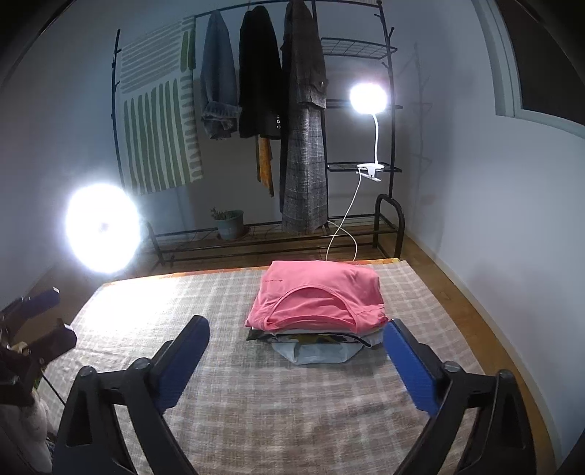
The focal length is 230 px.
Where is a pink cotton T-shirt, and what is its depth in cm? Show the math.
Location: (301, 294)
Opposite edges: (257, 295), (382, 298)
Apparent size = sqrt((382 - 257)**2 + (298 - 295)**2) = 125 px
Actual size ~ 27.4 cm
Depth = focal length * actual size / apparent size = 230 * 27.4 / 125 = 50.4 cm
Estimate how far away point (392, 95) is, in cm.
77.9
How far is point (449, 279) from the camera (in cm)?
104.4
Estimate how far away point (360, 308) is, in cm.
43.7
